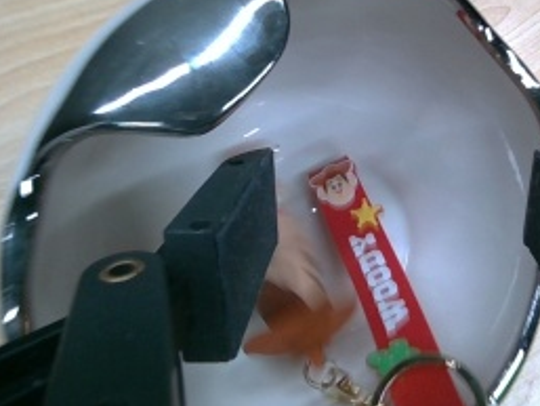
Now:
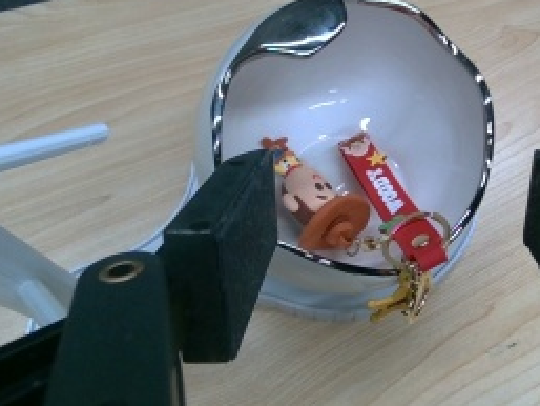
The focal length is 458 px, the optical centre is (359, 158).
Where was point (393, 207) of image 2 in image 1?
[391, 316]
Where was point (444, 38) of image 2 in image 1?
[488, 28]
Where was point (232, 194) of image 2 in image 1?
on the gripper
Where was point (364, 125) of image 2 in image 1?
[345, 147]
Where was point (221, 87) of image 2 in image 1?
[18, 207]
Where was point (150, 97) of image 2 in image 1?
[24, 85]
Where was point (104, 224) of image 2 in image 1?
out of view
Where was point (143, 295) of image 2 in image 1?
on the gripper
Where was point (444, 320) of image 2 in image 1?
out of view
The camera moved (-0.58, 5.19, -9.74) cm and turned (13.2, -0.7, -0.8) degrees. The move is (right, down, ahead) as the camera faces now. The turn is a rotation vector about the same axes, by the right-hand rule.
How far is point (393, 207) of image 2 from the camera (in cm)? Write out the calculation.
Match in image 1: (391, 316)
Lens distortion: small
Without the rotation = (391, 316) rotated by (-13.2, 0.7, 0.8) degrees = (397, 448)
Disparity in y = 448 - 207 = 241 px
Pixels from centre = 448 - 158 = 290 px
Depth = (focal length * move down - pixels from centre * move ahead) / disparity = (458 * 5.19 - 290 * (-9.74)) / 241 = (2377.02 - (-2824.6)) / 241 = 5201.62 / 241 = 21.6 cm
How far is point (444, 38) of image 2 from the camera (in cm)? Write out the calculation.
Match in image 1: (488, 28)
Lens distortion: small
Without the rotation = (488, 28) rotated by (-13.2, 0.7, 0.8) degrees = (490, 138)
Disparity in y = 138 - 38 = 100 px
Pixels from centre = 138 - 158 = -20 px
Depth = (focal length * move down - pixels from centre * move ahead) / disparity = (458 * 5.19 - (-20) * (-9.74)) / 100 = (2377.02 - 194.8) / 100 = 2182.22 / 100 = 21.8 cm
